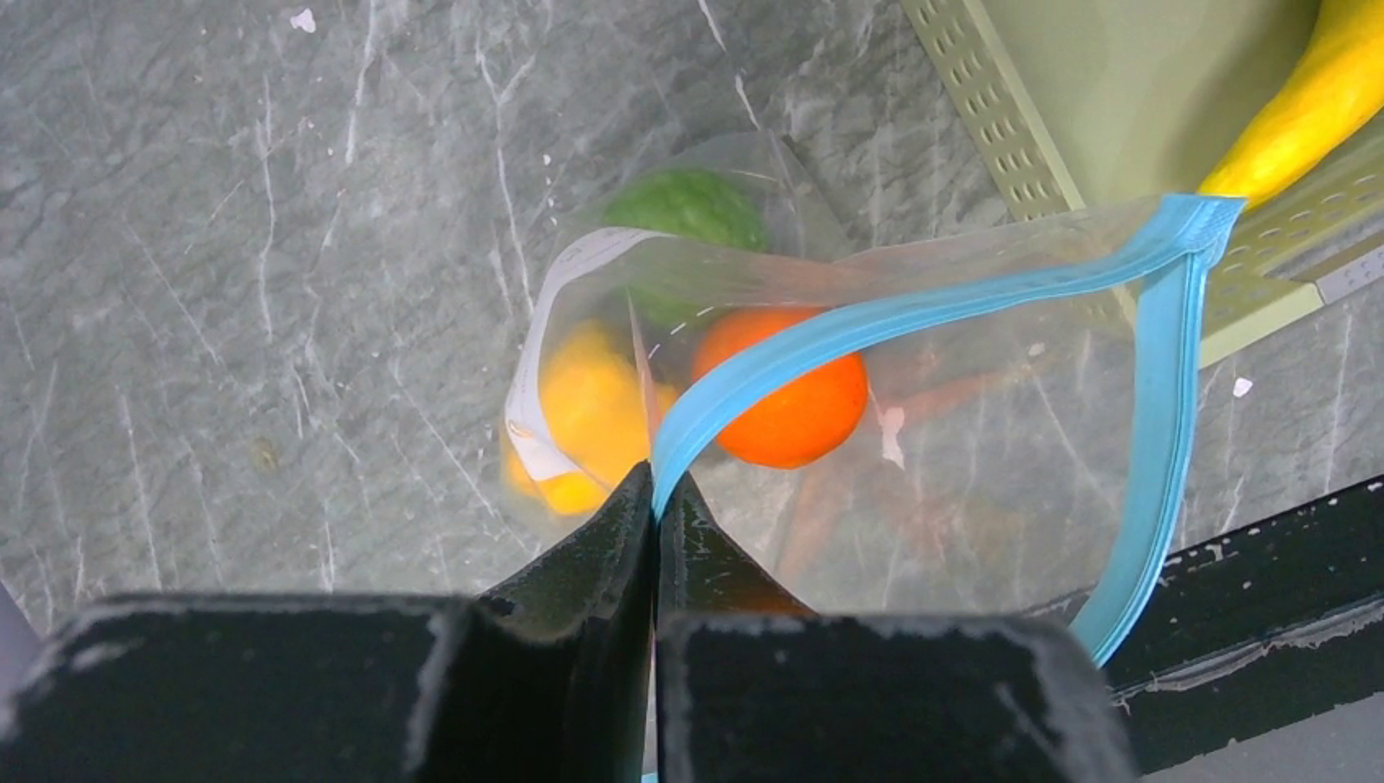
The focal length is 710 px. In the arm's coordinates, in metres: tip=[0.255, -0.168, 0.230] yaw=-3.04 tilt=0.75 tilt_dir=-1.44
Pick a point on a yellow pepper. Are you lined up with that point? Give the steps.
Yellow pepper: pixel (1329, 98)
Spot straight below the gripper: (688, 371)
Gap right in the image ~ 0.250 m
Gap up in the image ~ 0.119 m
Image right, in the arm's axes = (cos(yaw), sin(yaw)) = (cos(-3.04), sin(-3.04)) = (-0.995, -0.101)
Image up, in the arm's axes = (-sin(yaw), cos(yaw)) = (0.101, -0.995)
Move = gap right * image right + gap up * image up = 0.250 * (-0.995, -0.101) + 0.119 * (0.101, -0.995) = (-0.237, -0.144) m
New position = tip + move = (0.255, -0.168) + (-0.237, -0.144) = (0.018, -0.312) m
Length of the move = sqrt((-0.237)**2 + (-0.144)**2) = 0.277 m
Lined up (within 0.02 m)? 0.277 >= 0.02, so no
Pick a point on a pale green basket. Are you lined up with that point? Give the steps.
Pale green basket: pixel (1107, 90)
Spot straight below the gripper: (688, 371)
Gap right in the image ~ 0.197 m
Gap up in the image ~ 0.139 m
Image right, in the arm's axes = (cos(yaw), sin(yaw)) = (cos(-3.04), sin(-3.04)) = (-0.995, -0.101)
Image up, in the arm's axes = (-sin(yaw), cos(yaw)) = (0.101, -0.995)
Move = gap right * image right + gap up * image up = 0.197 * (-0.995, -0.101) + 0.139 * (0.101, -0.995) = (-0.182, -0.158) m
New position = tip + move = (0.255, -0.168) + (-0.182, -0.158) = (0.073, -0.326) m
Length of the move = sqrt((-0.182)**2 + (-0.158)**2) = 0.241 m
Lined up (within 0.02 m)? 0.241 >= 0.02, so no
